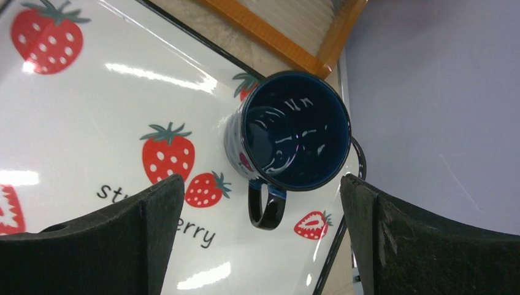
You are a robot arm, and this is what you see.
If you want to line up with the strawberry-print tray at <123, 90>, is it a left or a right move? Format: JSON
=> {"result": "left"}
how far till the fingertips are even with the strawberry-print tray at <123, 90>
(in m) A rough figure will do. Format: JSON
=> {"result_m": 0.11}
